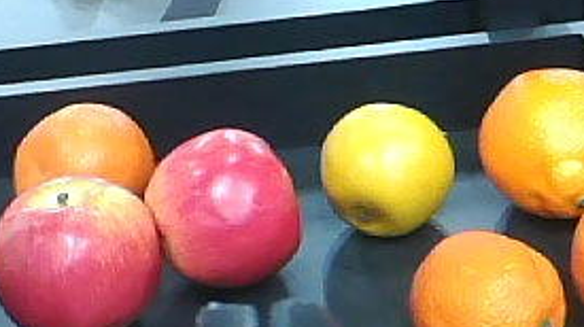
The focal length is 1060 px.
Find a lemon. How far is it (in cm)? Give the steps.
Location: (389, 164)
Edge pixels: (339, 121), (432, 214)
Span in the image = sqrt((432 - 339)**2 + (214 - 121)**2) = 132 px
Real span ~ 8.0 cm
Depth = focal length * real span / span in the image = 1060 * 8.0 / 132 = 64.2 cm
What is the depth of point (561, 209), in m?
0.630
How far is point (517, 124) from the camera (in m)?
0.638
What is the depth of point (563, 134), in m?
0.619
